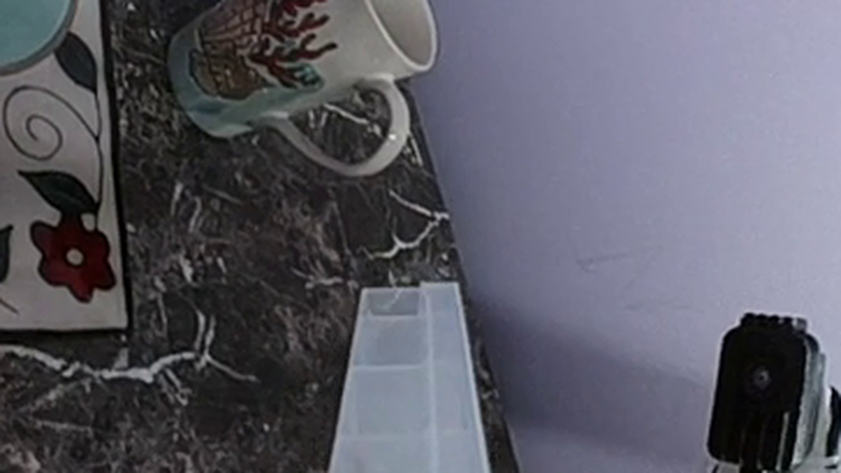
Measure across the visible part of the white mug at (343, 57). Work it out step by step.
Real size ≈ 14.6 cm
Opposite edges: (224, 136), (428, 2)
Size in the image = √((428 - 224)² + (136 - 2)²) = 244 px
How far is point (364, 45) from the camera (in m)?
0.404
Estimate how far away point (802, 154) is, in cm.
69.7
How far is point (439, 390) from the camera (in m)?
0.124
